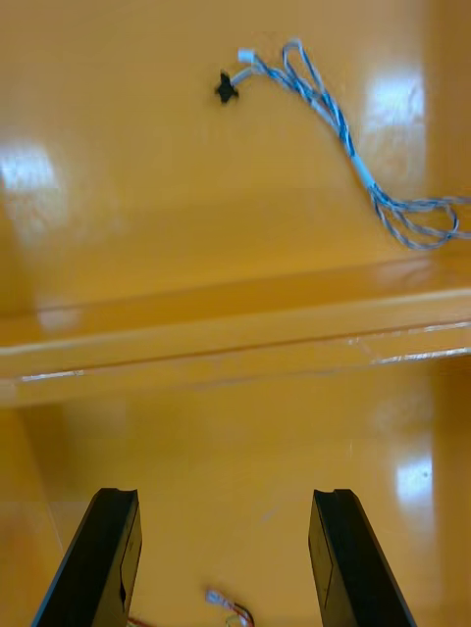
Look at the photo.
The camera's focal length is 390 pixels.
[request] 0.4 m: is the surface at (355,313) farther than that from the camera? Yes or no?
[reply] no
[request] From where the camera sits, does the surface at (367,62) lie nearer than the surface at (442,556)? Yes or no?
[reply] yes
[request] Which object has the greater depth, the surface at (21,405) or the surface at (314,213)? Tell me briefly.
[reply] The surface at (314,213), by depth.
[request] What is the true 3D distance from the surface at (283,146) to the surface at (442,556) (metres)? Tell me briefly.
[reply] About 0.306 m, straight-line.
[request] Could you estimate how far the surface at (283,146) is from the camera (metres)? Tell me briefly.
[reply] About 0.216 m.
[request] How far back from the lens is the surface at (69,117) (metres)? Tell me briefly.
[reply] It's 0.217 m away.
